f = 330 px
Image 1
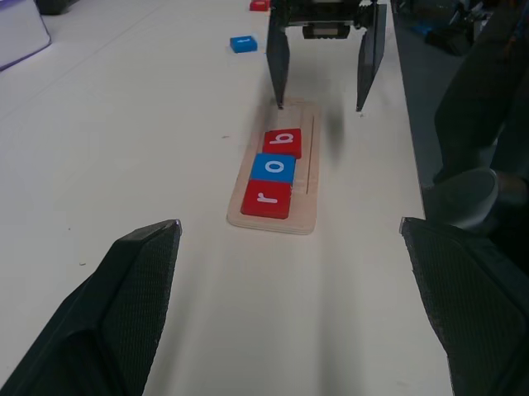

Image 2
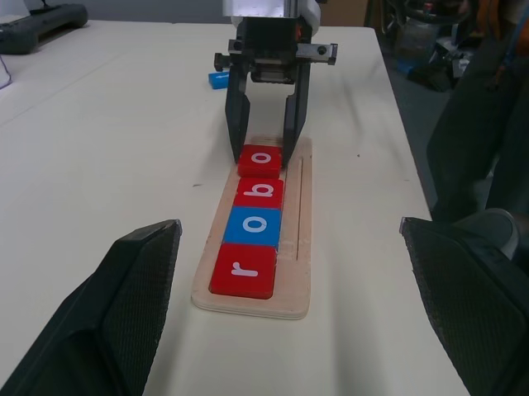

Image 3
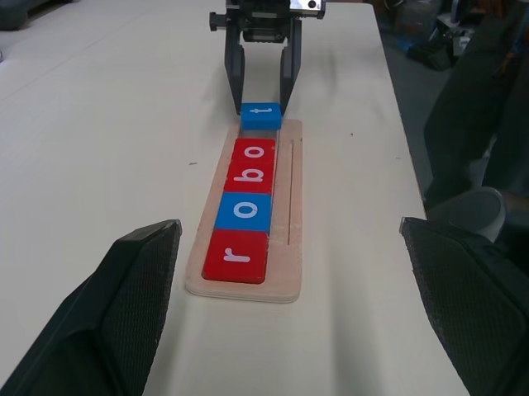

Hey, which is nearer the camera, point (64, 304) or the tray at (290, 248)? Point (64, 304)
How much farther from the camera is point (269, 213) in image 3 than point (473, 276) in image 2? 0.135 m
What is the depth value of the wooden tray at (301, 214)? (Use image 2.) 0.216 m
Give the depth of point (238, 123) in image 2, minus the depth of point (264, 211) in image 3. 0.043 m
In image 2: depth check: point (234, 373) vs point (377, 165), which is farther Point (377, 165)
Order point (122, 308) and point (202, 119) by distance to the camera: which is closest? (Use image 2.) Point (122, 308)
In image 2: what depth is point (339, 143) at 0.289 m
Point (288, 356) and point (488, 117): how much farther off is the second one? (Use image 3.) 0.683 m
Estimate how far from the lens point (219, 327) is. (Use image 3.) 0.159 m
